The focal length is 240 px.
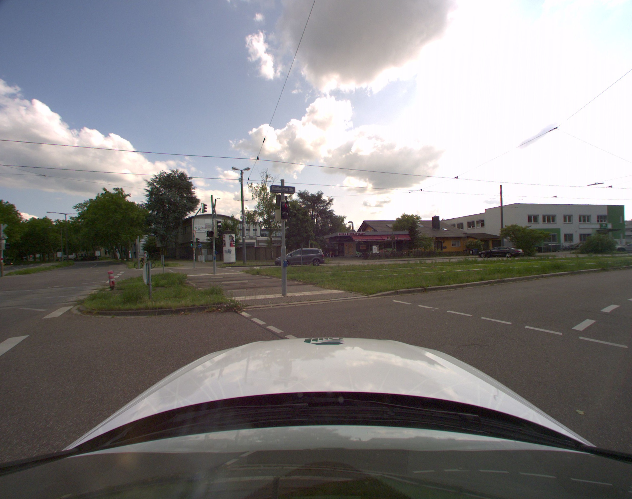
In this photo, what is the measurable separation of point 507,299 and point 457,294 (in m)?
1.20

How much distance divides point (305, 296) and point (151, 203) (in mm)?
47672

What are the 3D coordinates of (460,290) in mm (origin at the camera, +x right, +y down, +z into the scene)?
(4651, 1375, 7828)

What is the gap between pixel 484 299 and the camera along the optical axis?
6.61 m

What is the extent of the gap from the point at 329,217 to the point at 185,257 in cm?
3532

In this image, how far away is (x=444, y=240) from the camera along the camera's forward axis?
44.9m

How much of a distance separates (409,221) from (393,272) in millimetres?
27496

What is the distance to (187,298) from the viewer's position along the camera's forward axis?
6.70 m

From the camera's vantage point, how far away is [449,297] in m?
6.90

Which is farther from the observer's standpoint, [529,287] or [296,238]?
[296,238]

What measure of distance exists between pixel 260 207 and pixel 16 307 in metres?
30.4

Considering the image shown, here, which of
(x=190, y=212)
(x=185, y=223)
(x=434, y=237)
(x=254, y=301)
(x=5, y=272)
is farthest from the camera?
(x=185, y=223)

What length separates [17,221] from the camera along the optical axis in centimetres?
5784

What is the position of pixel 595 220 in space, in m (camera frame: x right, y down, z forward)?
(57.03, -5.66, 49.11)

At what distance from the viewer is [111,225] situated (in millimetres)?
39690

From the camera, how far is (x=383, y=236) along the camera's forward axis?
123ft

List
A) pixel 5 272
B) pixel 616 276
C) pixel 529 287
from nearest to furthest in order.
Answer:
1. pixel 529 287
2. pixel 616 276
3. pixel 5 272

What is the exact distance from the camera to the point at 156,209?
1741 inches

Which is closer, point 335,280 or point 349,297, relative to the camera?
point 349,297

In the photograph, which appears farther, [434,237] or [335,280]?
[434,237]

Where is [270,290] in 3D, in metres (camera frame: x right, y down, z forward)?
(-1.80, 1.51, 8.50)

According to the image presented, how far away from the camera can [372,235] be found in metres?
37.4

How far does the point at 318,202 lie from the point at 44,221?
9172 cm
